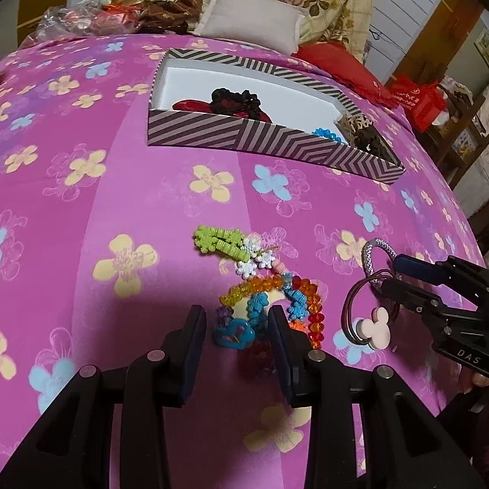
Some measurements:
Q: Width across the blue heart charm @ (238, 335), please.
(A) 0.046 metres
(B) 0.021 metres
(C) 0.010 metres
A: B
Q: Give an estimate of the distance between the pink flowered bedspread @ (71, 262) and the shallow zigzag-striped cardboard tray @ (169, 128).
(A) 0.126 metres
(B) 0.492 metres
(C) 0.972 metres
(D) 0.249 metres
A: A
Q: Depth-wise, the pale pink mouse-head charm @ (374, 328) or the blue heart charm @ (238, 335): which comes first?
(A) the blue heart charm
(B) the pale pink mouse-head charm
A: A
